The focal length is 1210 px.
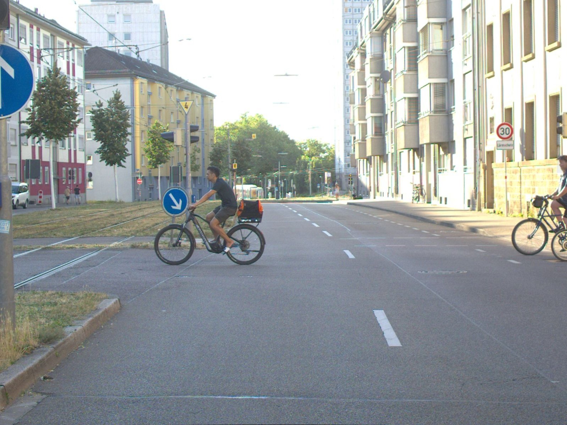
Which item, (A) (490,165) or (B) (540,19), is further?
(A) (490,165)

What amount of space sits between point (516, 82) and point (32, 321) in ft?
112

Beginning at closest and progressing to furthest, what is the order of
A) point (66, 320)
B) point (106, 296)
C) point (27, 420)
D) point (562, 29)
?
point (27, 420), point (66, 320), point (106, 296), point (562, 29)

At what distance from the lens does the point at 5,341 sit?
30.4ft

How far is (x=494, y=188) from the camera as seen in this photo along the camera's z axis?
156 ft

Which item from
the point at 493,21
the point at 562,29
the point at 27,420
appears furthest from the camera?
the point at 493,21

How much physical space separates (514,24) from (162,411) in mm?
37630

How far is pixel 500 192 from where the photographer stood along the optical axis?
4719 cm

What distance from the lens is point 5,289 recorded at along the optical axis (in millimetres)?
16261

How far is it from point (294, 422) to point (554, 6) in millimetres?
31981

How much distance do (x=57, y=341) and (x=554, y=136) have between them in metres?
29.8

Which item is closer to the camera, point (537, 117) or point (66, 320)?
point (66, 320)

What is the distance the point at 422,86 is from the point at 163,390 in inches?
2274

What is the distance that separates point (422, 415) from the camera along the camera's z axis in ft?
26.2

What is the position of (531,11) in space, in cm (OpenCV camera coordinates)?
(831, -670, 4080)

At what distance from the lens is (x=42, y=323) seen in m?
11.7

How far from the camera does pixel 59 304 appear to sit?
43.6 feet

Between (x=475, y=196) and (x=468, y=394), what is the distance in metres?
43.5

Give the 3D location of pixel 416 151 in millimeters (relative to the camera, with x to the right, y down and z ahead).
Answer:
(7859, -3580, 71910)

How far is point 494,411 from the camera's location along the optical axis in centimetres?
807

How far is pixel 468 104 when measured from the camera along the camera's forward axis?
5309cm

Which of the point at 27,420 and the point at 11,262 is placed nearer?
the point at 27,420

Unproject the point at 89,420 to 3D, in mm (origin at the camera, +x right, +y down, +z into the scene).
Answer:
(-1214, 1293, 7586)
